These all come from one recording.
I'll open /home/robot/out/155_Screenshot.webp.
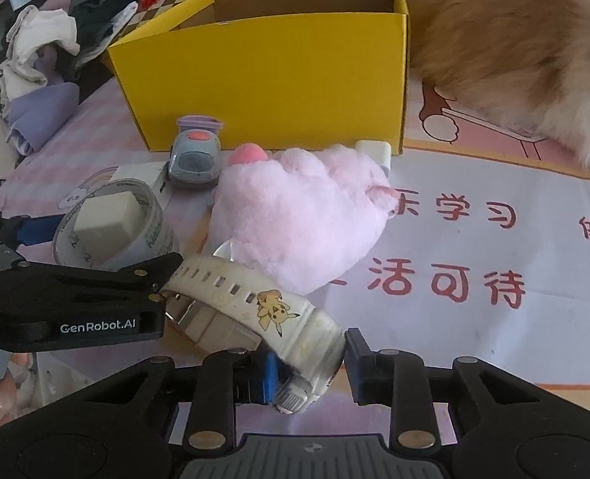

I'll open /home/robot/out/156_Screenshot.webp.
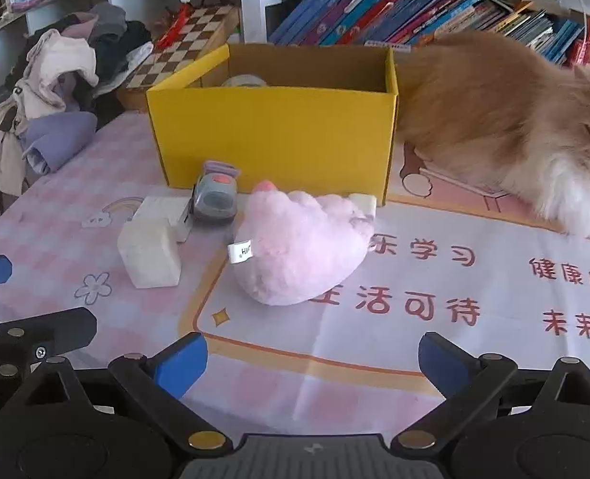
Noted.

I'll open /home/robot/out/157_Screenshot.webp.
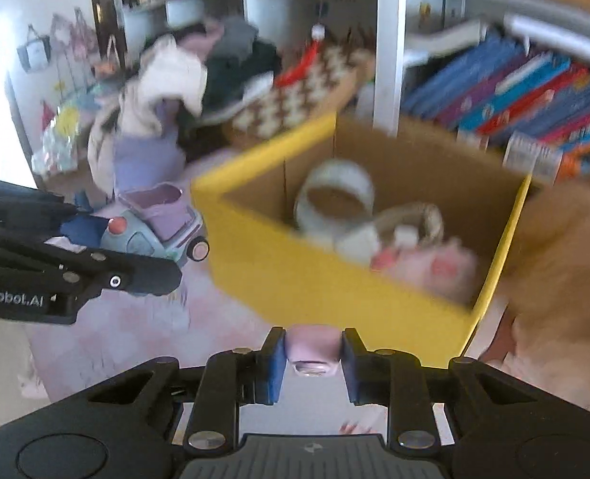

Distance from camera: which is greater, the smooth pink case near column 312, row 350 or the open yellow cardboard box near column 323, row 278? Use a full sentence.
Of the smooth pink case near column 312, row 350 and the open yellow cardboard box near column 323, row 278, the one sitting further away is the open yellow cardboard box.

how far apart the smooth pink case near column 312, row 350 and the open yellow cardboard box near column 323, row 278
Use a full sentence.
In the real scene, the smooth pink case near column 312, row 350 and the open yellow cardboard box near column 323, row 278 are separated by 9.7 cm, point to point.

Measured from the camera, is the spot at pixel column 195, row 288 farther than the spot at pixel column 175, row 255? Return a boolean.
True

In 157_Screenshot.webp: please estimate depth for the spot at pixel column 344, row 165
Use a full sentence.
From where the picture was taken, the spot at pixel column 344, row 165 is about 37.0 cm away.

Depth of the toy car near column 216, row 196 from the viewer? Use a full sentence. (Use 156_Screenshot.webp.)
The scene depth at the toy car near column 216, row 196 is 30.6 cm.

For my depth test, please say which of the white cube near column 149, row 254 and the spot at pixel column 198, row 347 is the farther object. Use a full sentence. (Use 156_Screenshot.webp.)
Given the white cube near column 149, row 254 and the spot at pixel column 198, row 347, the farther one from the lens is the white cube near column 149, row 254.

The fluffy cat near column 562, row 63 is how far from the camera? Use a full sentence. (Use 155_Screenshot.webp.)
Looking through the camera, the fluffy cat near column 562, row 63 is about 22.9 cm away.

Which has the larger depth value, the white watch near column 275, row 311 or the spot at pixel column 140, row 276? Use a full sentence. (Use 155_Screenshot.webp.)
Of the white watch near column 275, row 311 and the spot at pixel column 140, row 276, the more distant from the viewpoint is the spot at pixel column 140, row 276.

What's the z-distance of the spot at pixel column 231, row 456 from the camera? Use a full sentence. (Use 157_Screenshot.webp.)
The camera sees the spot at pixel column 231, row 456 at a depth of 5.0 cm.

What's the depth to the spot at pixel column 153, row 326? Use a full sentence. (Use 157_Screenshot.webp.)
The range from the camera to the spot at pixel column 153, row 326 is 31.8 cm.

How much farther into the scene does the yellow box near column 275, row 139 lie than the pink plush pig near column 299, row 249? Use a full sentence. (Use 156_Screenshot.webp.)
Along the optical axis, the yellow box near column 275, row 139 is offset behind the pink plush pig near column 299, row 249 by 9.8 cm.

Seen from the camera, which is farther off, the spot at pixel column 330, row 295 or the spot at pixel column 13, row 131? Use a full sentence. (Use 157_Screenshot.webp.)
Out of the spot at pixel column 330, row 295 and the spot at pixel column 13, row 131, the one further from the camera is the spot at pixel column 13, row 131.

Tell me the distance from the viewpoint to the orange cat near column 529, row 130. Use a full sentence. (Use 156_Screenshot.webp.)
From where the picture was taken, the orange cat near column 529, row 130 is about 31.9 cm away.

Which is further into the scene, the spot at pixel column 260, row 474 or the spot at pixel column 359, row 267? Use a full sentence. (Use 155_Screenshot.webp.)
Depth comparison of the spot at pixel column 260, row 474 and the spot at pixel column 359, row 267: the farther is the spot at pixel column 359, row 267.

